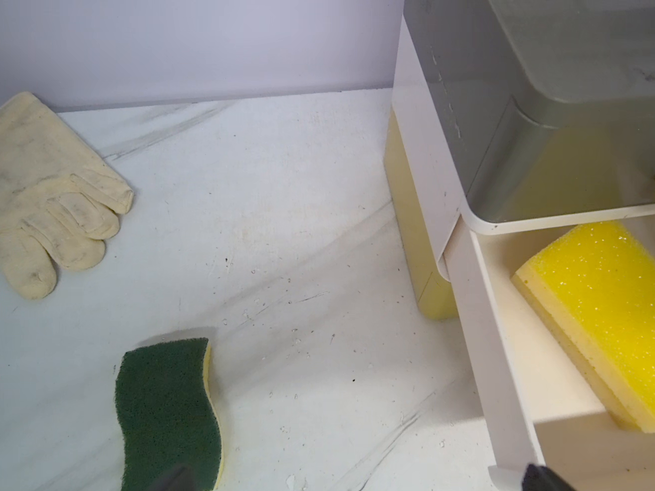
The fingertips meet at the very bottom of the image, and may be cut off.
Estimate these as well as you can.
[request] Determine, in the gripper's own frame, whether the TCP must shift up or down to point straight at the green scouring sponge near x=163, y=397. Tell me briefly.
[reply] Shift down.
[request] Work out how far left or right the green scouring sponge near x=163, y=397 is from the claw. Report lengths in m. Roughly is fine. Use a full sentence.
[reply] The left/right gap between the gripper fingers and the green scouring sponge near x=163, y=397 measures 0.16 m left.
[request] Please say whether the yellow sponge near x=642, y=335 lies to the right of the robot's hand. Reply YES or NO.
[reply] YES
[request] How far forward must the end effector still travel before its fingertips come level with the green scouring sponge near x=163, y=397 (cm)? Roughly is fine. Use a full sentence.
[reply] For the fingertips to be even with the green scouring sponge near x=163, y=397, the arm must advance 14 cm.
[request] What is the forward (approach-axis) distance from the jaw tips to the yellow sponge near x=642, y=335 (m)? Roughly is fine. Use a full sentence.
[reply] The axial distance from the jaws to the yellow sponge near x=642, y=335 is 0.10 m.
